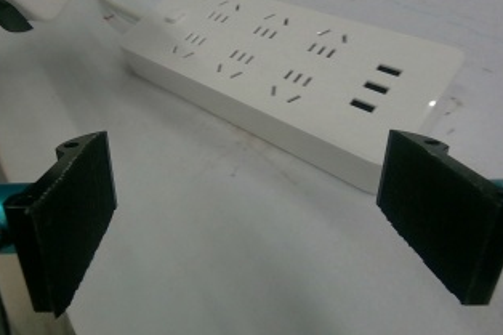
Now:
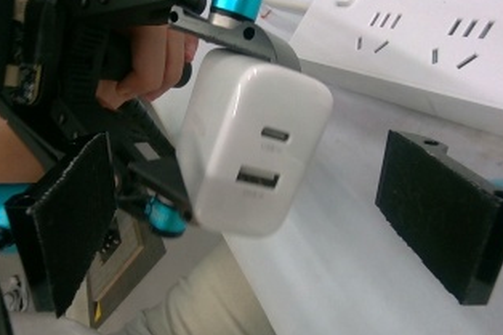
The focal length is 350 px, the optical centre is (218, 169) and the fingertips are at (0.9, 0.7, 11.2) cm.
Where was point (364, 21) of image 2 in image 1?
[181, 36]
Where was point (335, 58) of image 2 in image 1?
[155, 55]
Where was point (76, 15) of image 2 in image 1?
out of view
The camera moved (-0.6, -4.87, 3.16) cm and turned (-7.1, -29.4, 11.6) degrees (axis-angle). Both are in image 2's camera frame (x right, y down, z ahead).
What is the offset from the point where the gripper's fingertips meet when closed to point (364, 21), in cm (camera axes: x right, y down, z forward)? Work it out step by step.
Same point in image 1: (181, 36)
Lens distortion: small
Corrected for the turn = (181, 36) rotated by (7.1, 29.4, -11.6) degrees = (335, -35)
Parallax in y = -35 - 21 = -56 px
Pixels from centre = -35 - 169 = -204 px
Depth = (focal length × move down - pixels from centre × move ahead) / parallax = (350 × (-4.87) - (-204) × 3.16) / (-56) = (-1704.5 - (-644.64)) / (-56) = -1059.86 / (-56) = 18.9 cm
Right of the camera = (x - centre x) × depth / focal length = (364 - 218) × 18.9 / 350 = 7.9 cm
Down from the camera = (y - centre y) × depth / focal length = (21 - 169) × 18.9 / 350 = -8.0 cm
Offset = (right, down, depth) - fingertips = (7.9, -8.0, 18.9) - (0.9, 0.7, 11.2) = (7.0, -8.7, 7.7) cm
Between the fingers? no
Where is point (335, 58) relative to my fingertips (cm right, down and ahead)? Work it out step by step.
Same point in image 1: (155, 55)
Lens distortion: small
Corrected for the turn = (155, 55) rotated by (7.1, 29.4, -11.6) degrees = (311, -2)
Parallax in y = -2 - 58 = -60 px
Pixels from centre = -2 - 169 = -171 px
Depth = (focal length × move down - pixels from centre × move ahead) / parallax = (350 × (-4.87) - (-171) × 3.16) / (-60) = (-1704.5 - (-540.36)) / (-60) = -1164.14 / (-60) = 19.4 cm
Right of the camera = (x - centre x) × depth / focal length = (335 - 218) × 19.4 / 350 = 6.5 cm
Down from the camera = (y - centre y) × depth / focal length = (58 - 169) × 19.4 / 350 = -6.2 cm
Offset = (right, down, depth) - fingertips = (6.5, -6.2, 19.4) - (0.9, 0.7, 11.2) = (5.6, -6.9, 8.2) cm
Between the fingers? no
